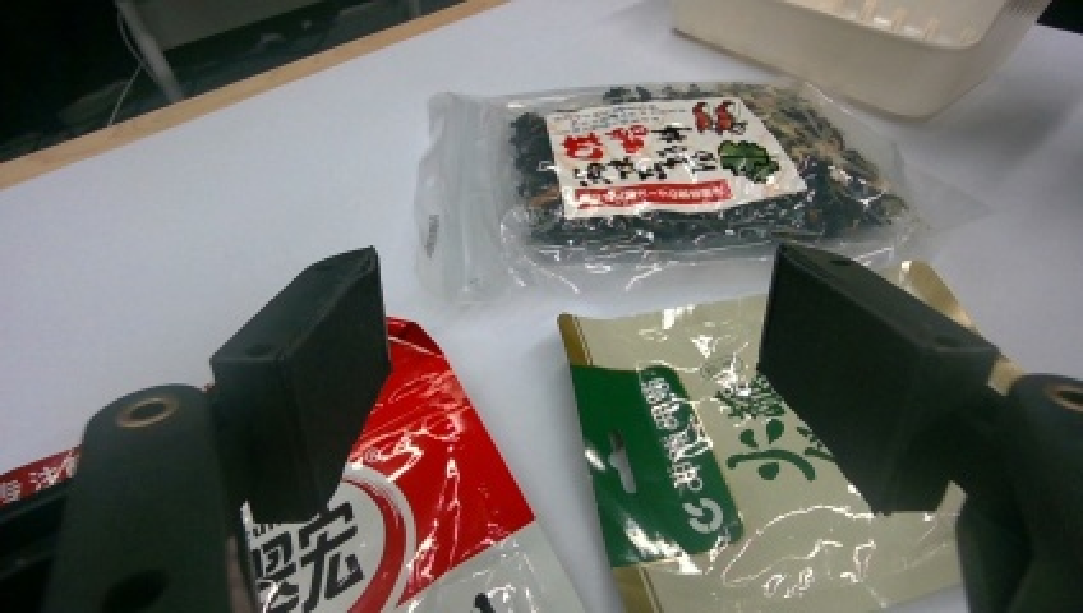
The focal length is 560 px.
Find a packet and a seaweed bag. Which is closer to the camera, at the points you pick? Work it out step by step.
Packet: pixel (591, 185), depth ≈ 28.2 cm
Seaweed bag: pixel (742, 529), depth ≈ 18.4 cm
Comparison: 18.4 < 28.2
Answer: seaweed bag
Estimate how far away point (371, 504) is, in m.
0.184
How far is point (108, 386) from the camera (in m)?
0.231
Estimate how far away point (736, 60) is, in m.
0.415
